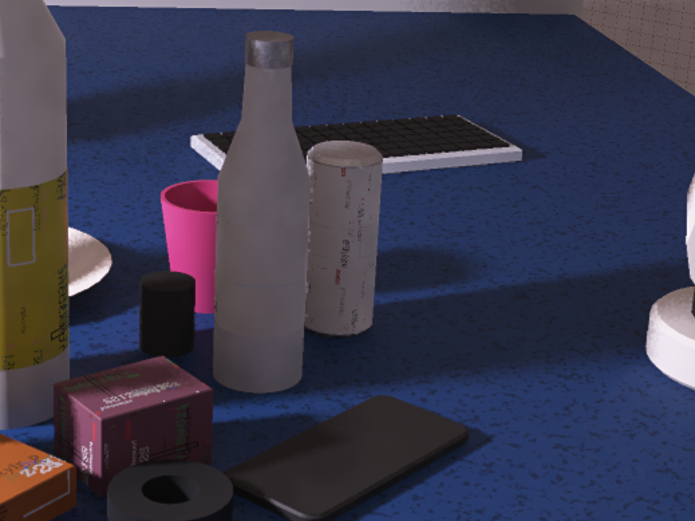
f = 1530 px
The cylinder at (x=166, y=314) appears at a camera distance of 1037 mm.
From the viewpoint of this photo, the point at (x=154, y=498) is 860 mm away.
Looking through the camera, the box at (x=131, y=419) is about 864 mm away.
The distance between the lens and the phone at (x=346, y=460) is 909 mm.
